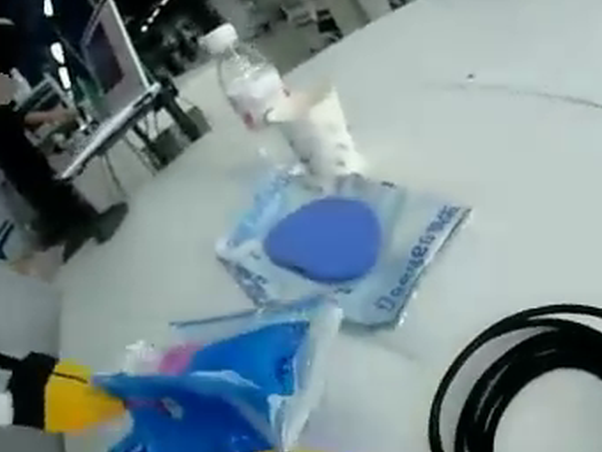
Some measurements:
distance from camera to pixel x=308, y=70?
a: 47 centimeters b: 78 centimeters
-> b: 78 centimeters
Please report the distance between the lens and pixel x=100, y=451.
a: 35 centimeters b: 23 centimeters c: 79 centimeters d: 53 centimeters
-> b: 23 centimeters
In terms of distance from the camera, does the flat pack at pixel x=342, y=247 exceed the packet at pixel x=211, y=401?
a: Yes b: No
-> a: Yes
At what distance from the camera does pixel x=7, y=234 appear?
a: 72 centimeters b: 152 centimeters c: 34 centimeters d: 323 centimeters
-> d: 323 centimeters
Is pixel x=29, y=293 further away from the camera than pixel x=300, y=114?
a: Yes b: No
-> a: Yes
